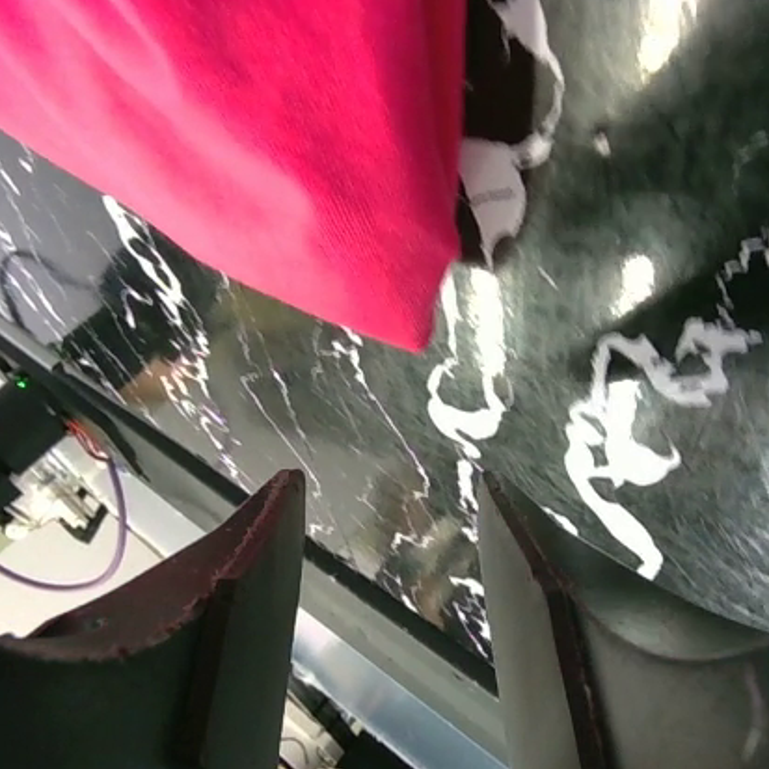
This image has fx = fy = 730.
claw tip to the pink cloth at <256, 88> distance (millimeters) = 83
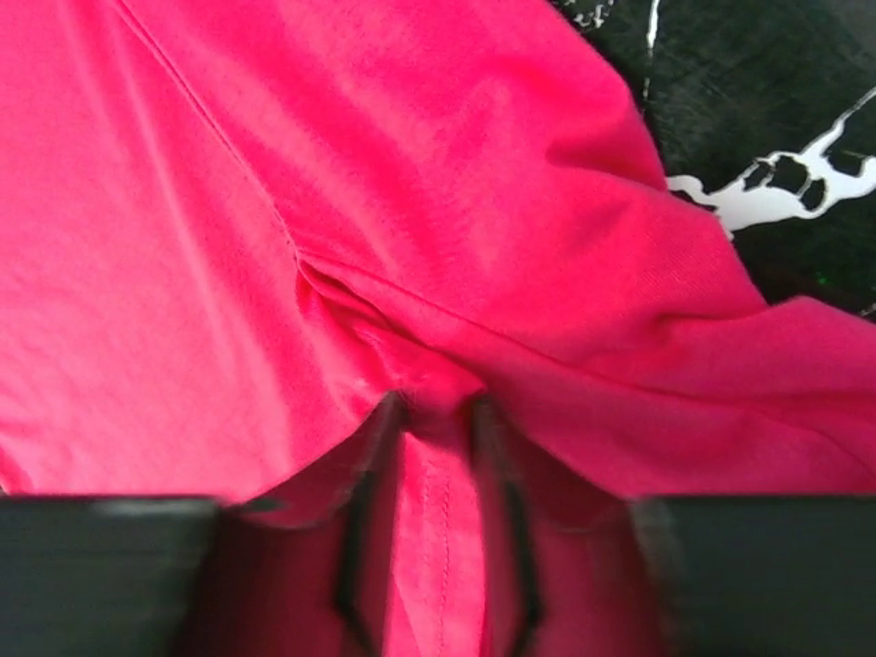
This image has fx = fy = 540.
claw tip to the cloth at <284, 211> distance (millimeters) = 71
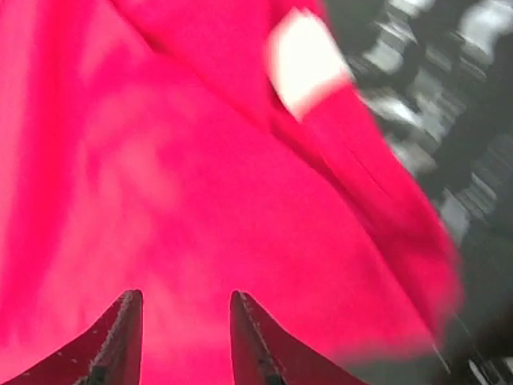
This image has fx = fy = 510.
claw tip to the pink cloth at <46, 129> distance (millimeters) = 102
